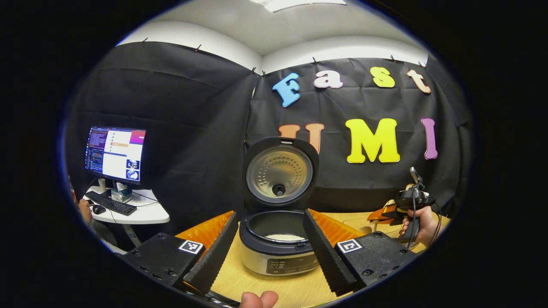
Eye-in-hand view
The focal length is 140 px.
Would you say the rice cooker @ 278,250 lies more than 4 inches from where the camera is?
yes
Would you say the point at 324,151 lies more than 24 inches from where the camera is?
yes
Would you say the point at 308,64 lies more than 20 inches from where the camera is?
yes
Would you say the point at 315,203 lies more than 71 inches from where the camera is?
no
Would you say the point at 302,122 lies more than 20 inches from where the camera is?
yes
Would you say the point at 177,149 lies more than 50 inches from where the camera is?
no
